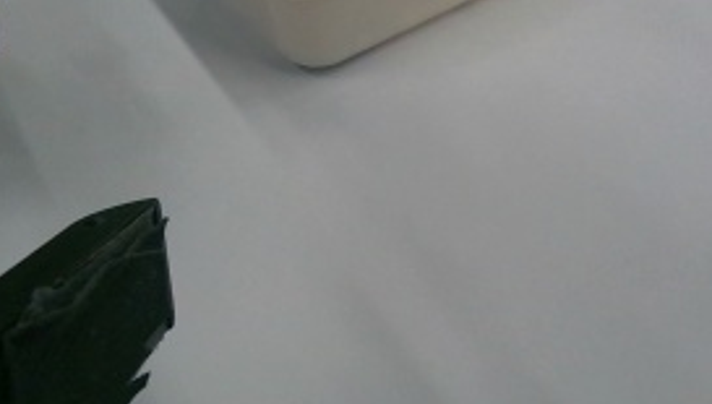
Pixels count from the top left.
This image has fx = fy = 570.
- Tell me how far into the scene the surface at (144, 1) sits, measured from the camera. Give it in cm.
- Around 32.2 cm.
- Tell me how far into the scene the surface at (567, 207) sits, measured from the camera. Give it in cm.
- Around 23.0 cm.
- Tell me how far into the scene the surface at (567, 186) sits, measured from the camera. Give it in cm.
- Around 23.6 cm.
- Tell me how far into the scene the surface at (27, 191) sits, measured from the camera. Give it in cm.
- Around 25.2 cm.
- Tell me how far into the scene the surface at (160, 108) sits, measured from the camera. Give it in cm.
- Around 27.5 cm.
